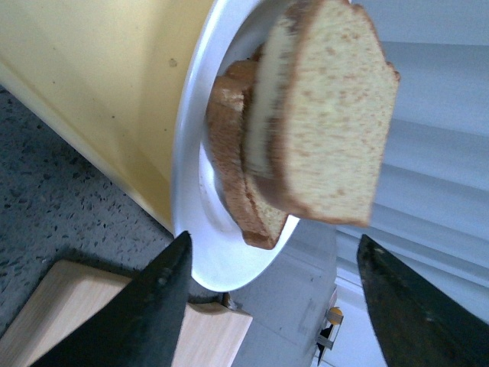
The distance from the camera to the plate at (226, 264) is 17.2 cm.
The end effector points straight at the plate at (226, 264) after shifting 2.0 cm to the left and 5.6 cm down.
